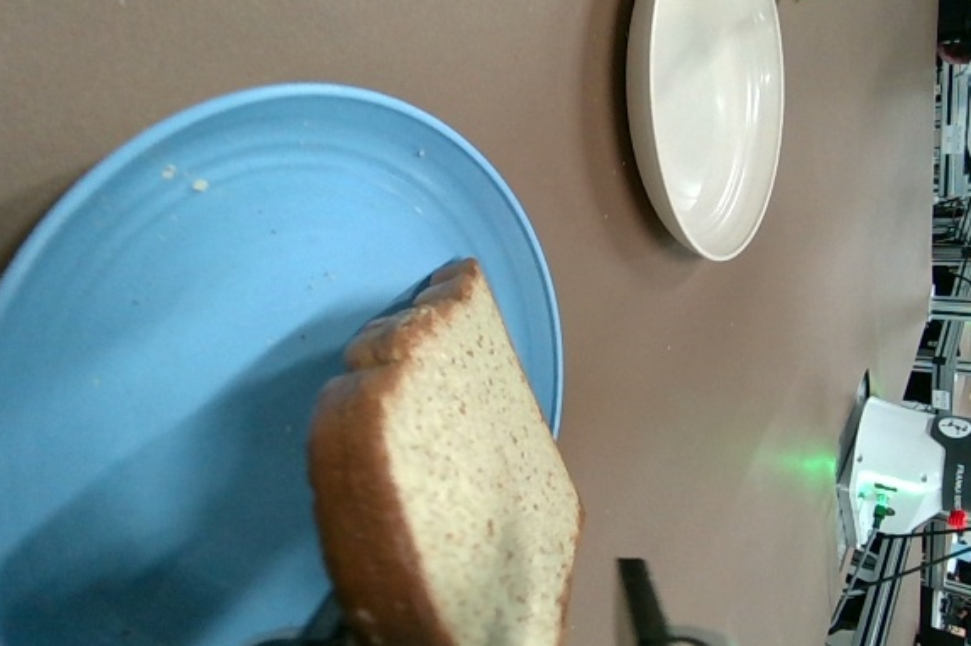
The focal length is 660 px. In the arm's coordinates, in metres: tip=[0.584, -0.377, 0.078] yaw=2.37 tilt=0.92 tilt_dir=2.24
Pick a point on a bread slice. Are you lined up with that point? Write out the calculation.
Bread slice: pixel (450, 513)
Where the gripper would land if lowered vertically: (498, 589)
Error right in the picture ~ -0.024 m
Error up in the picture ~ 0.031 m
Picture right, in the arm's axes = (cos(yaw), sin(yaw)) = (cos(2.37), sin(2.37)) = (-0.717, 0.697)
Picture up, in the arm's axes = (-sin(yaw), cos(yaw)) = (-0.697, -0.717)
Move = error right * picture right + error up * picture up = -0.024 * (-0.717, 0.697) + 0.031 * (-0.697, -0.717) = (-0.004, -0.039) m
New position = tip + move = (0.584, -0.377) + (-0.004, -0.039) = (0.580, -0.416) m
Length of the move = sqrt((-0.004)**2 + (-0.039)**2) = 0.039 m
Lined up (within 0.02 m)? 0.039 >= 0.02, so no
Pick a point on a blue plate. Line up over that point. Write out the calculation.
Blue plate: pixel (180, 308)
Where the gripper would land if lowered vertically: (498, 589)
Error right in the picture ~ -0.034 m
Error up in the picture ~ 0.069 m
Picture right, in the arm's axes = (cos(yaw), sin(yaw)) = (cos(2.37), sin(2.37)) = (-0.717, 0.697)
Picture up, in the arm's axes = (-sin(yaw), cos(yaw)) = (-0.697, -0.717)
Move = error right * picture right + error up * picture up = -0.034 * (-0.717, 0.697) + 0.069 * (-0.697, -0.717) = (-0.024, -0.073) m
New position = tip + move = (0.584, -0.377) + (-0.024, -0.073) = (0.560, -0.450) m
Length of the move = sqrt((-0.024)**2 + (-0.073)**2) = 0.077 m
Lined up to begin with (within 0.02 m)? 0.077 >= 0.02, so no
